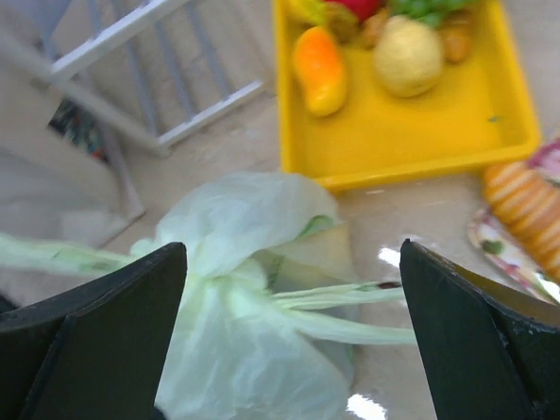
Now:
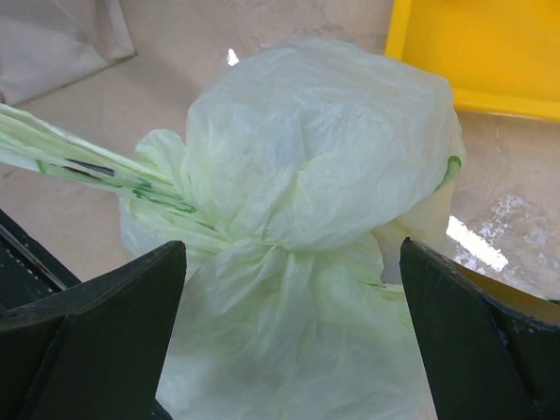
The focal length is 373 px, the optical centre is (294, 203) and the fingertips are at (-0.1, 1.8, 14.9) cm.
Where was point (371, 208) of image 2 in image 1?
[241, 247]
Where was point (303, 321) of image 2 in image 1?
[220, 322]
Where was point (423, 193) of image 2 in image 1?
[281, 237]
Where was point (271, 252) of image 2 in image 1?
[194, 281]
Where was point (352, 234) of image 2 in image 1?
[235, 262]
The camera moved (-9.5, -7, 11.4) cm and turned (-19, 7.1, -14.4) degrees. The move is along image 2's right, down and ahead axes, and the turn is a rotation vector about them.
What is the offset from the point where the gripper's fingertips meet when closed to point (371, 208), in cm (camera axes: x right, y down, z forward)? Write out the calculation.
In image 1: (241, 247)
Lens distortion: small
With the camera's turn undone = (241, 247) rotated by (19, -7.1, 14.4) degrees = (197, 101)
Parallax in x = 197 − 371 = -174 px
Pixels from centre = 197 − 294 = -97 px
Depth = (focal length × move right − pixels from centre × move ahead) / parallax = (373 × (-9.5) − (-97) × 11.4) / (-174) = (-3543.5 − (-1105.8)) / (-174) = -2437.7 / (-174) = 14.0 cm
Right of the camera = (x − centre x) × depth / focal length = (371 − 294) × 14.0 / 373 = 2.9 cm
Down from the camera = (y − centre y) × depth / focal length = (208 − 203) × 14.0 / 373 = 0.2 cm
From the fingertips = (right, down, depth) − fingertips = (2.9, 0.2, 14.0) − (-0.1, 1.8, 14.9) = (3.0, -1.6, -0.9) cm
Would closing now pinch that exact spot? maybe
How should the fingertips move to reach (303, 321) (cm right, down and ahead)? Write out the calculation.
In image 1: (220, 322)
Lens distortion: small
With the camera's turn undone = (220, 322) rotated by (19, -7.1, 14.4) degrees = (163, 170)
Parallax in y = 170 − 321 = -151 px
Pixels from centre = 170 − 203 = -33 px
Depth = (focal length × move down − pixels from centre × move ahead) / parallax = (373 × (-7) − (-33) × 11.4) / (-151) = (-2611 − (-376.2)) / (-151) = -2234.8 / (-151) = 14.8 cm
Right of the camera = (x − centre x) × depth / focal length = (303 − 294) × 14.8 / 373 = 0.4 cm
Down from the camera = (y − centre y) × depth / focal length = (321 − 203) × 14.8 / 373 = 4.7 cm
From the fingertips = (right, down, depth) − fingertips = (0.4, 4.7, 14.8) − (-0.1, 1.8, 14.9) = (0.5, 2.9, -0.1) cm
Would closing now pinch that exact spot? maybe
